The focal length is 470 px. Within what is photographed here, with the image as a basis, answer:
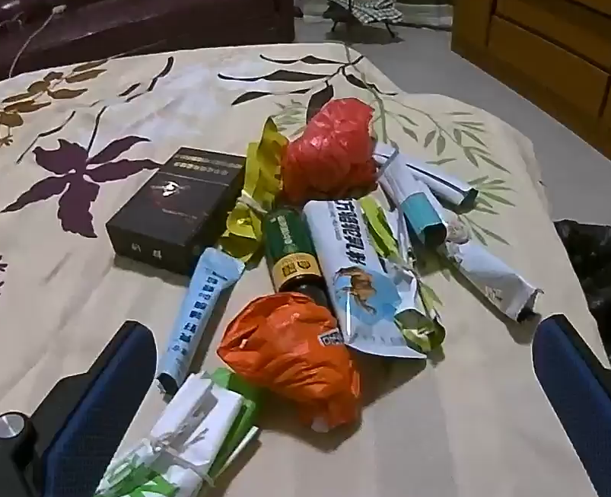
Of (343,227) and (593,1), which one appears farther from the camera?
(593,1)

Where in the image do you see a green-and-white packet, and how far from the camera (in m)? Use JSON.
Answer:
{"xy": [173, 462], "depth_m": 0.154}

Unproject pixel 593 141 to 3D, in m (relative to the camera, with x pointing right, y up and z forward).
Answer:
(1.016, 0.358, 1.399)

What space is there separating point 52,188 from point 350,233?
0.759 feet

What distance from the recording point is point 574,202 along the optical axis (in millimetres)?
1203

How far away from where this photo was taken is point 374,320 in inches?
7.82

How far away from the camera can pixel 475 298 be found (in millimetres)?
226

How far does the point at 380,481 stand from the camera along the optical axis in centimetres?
16.4

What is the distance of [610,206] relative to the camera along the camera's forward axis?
1.173m

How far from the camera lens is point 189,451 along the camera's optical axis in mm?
157

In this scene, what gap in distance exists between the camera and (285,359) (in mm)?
171

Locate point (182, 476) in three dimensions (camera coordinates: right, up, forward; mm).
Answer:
(-45, -82, 150)

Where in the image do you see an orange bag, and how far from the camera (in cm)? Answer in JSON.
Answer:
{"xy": [294, 359], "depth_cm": 17.1}

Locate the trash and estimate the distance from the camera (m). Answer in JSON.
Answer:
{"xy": [364, 294], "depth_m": 0.202}

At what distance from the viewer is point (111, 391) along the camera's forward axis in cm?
8.8

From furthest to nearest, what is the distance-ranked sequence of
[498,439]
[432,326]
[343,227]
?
[343,227] → [432,326] → [498,439]

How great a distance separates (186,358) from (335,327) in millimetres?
68

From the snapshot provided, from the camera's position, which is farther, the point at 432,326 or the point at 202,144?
the point at 202,144

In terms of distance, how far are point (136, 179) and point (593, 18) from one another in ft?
5.084

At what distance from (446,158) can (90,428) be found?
29.5 centimetres
